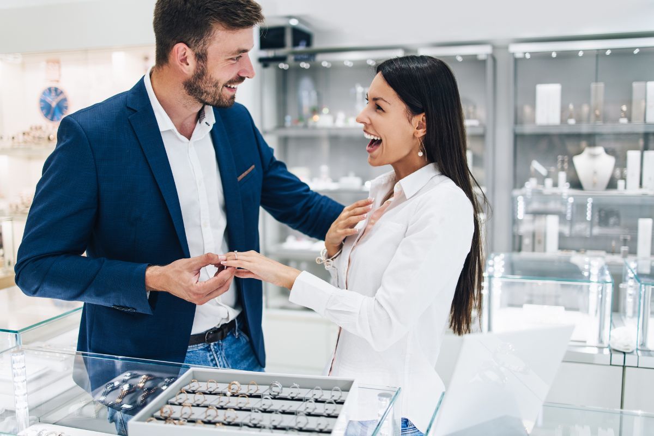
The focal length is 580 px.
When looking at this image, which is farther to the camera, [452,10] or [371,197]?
[452,10]

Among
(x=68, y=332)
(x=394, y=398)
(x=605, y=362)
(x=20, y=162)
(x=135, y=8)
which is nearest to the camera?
(x=394, y=398)

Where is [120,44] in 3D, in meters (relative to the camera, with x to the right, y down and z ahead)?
(-1.37, -1.15, 3.82)

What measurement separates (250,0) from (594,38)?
9.90 ft

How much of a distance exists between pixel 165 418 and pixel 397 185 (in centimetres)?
97

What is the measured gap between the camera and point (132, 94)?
5.68 feet

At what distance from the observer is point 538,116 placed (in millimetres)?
4109

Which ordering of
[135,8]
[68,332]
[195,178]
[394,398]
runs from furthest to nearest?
[135,8] → [68,332] → [195,178] → [394,398]

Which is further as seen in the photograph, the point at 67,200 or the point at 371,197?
the point at 371,197

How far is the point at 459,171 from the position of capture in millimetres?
1697

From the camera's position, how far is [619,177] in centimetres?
401

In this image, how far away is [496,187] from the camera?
4363 mm

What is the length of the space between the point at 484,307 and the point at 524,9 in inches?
98.1

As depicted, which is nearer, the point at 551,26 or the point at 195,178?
the point at 195,178

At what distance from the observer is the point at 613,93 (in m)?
4.00

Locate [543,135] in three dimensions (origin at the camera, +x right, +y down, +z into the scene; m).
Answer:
(1.56, -0.59, 4.17)

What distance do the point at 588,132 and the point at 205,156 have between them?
3159mm

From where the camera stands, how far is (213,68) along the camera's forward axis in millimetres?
1714

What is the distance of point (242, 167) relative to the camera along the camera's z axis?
1.96m

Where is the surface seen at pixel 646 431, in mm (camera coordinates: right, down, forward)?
(759, 508, 1375)

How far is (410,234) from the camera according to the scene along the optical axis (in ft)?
5.12

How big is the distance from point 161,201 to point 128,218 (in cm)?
10

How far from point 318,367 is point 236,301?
2.60 meters
